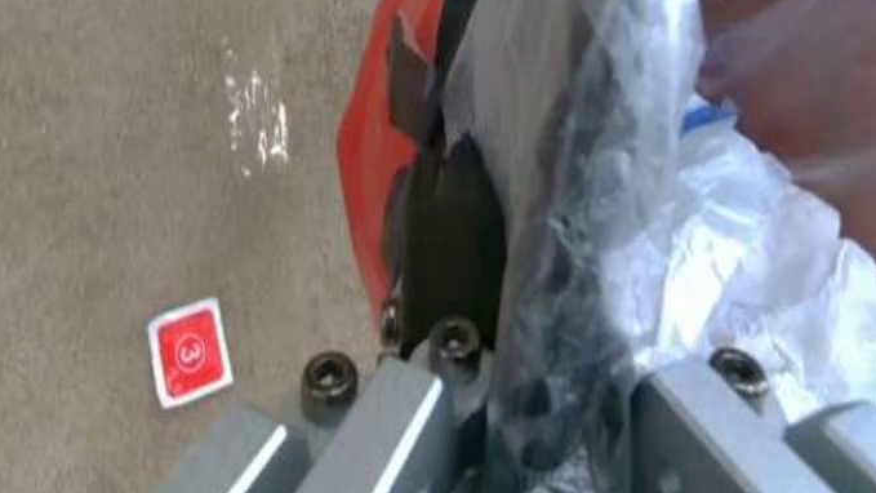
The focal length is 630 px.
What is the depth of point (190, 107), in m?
0.47
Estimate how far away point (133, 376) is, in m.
0.44
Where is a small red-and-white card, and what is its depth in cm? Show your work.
Position in the image: (189, 334)
Edges: (153, 360), (226, 346)
Size in the image = √((226 - 153)² + (360 - 346)²) = 74 px
Real size ≈ 5.0 cm
Depth = focal length × real size / size in the image = 630 × 5.0 / 74 = 42.6 cm
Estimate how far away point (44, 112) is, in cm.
43.6
